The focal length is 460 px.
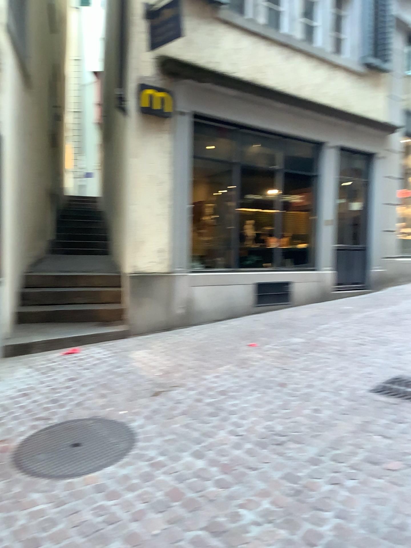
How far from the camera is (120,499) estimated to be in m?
2.22

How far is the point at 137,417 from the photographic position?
3109 mm

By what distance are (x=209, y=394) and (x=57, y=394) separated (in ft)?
3.87

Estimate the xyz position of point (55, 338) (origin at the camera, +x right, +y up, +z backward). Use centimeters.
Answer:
(-159, -75, -487)

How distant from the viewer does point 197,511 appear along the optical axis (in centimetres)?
210

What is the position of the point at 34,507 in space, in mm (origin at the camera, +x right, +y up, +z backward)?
(-811, -1140, -2172)

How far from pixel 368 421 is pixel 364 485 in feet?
2.54

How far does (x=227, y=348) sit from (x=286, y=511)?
8.46 feet

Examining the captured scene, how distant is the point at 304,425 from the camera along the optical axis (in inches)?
114

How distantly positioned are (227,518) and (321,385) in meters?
1.74

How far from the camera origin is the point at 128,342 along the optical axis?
491cm

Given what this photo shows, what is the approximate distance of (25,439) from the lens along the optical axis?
2842 mm

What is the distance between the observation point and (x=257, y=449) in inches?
103

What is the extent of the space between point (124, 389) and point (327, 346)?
211 centimetres

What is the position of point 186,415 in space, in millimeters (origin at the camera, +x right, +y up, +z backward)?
(-126, -1005, -3113)

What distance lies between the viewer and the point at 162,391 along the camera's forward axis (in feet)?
11.6

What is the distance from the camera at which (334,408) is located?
313 centimetres
